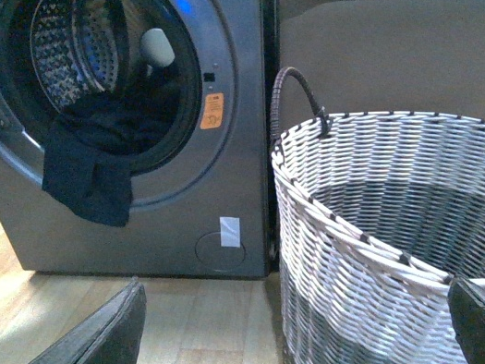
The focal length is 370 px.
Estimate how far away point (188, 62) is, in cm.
55.7
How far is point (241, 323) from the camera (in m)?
0.715
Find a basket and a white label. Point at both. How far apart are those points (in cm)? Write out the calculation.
Basket: pixel (400, 202), depth ~ 59.3 cm
White label: pixel (230, 224), depth ~ 67.1 cm
Difference in the image plane ~ 28.3 cm
Depth difference = 67.1 - 59.3 = 7.8 cm
Straight-line distance = sqrt(difference in the image plane**2 + depth difference**2) = sqrt(28.3**2 + 7.8**2) = 29.4 cm
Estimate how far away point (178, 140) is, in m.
0.631
